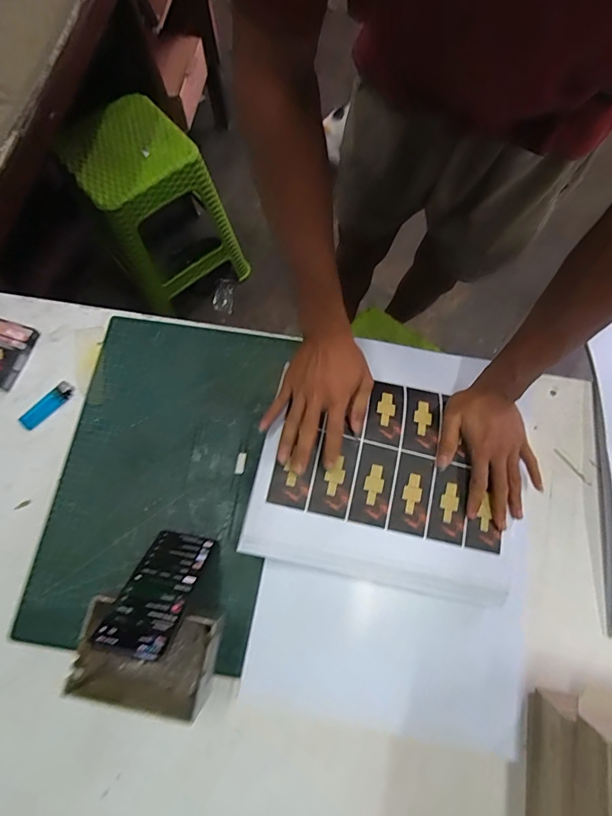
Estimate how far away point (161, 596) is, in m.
0.462
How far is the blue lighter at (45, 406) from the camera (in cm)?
59.6
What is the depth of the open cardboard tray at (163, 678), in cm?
47.1
